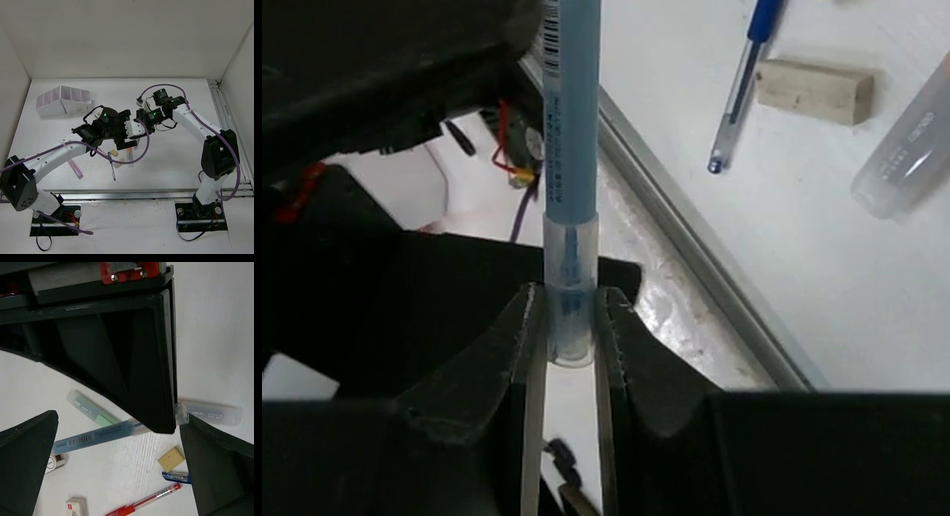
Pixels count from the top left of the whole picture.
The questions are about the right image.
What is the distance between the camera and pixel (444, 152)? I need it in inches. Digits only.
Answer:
29.0
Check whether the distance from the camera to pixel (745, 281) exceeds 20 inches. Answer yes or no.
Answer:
No
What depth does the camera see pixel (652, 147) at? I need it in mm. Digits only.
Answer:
400
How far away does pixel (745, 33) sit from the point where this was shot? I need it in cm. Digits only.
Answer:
30.0
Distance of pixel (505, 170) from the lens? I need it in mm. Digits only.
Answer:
574
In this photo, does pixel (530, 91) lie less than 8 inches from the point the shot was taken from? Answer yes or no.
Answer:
No
